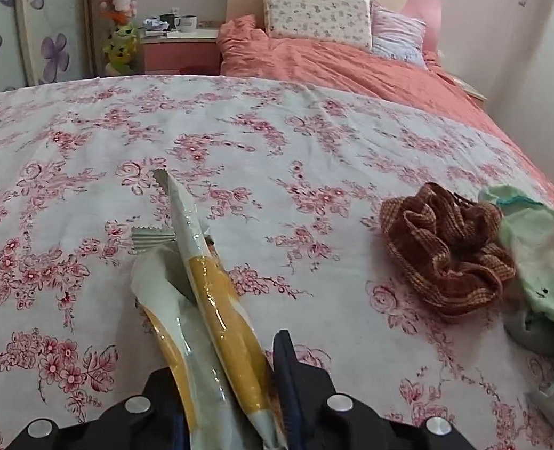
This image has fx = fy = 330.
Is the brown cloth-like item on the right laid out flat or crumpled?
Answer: It is crumpled into a loose bunch.
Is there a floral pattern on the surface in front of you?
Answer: Yes, there is.
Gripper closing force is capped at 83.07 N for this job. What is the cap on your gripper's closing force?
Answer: 83.07 N
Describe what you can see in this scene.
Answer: A white surface with a reddish floral print fills most of the view, with a crumpled brown item and a pale green one on the right. In front, near your dark gripper, is a pale wrapper-like item with a golden-yellow band. Behind the surface are a coral-coloured cover with cushions and some small colourful items.
Determine the additional camera distance of the spot at (209,17) over the point near (204,342). Use cm.
Answer: 169.5
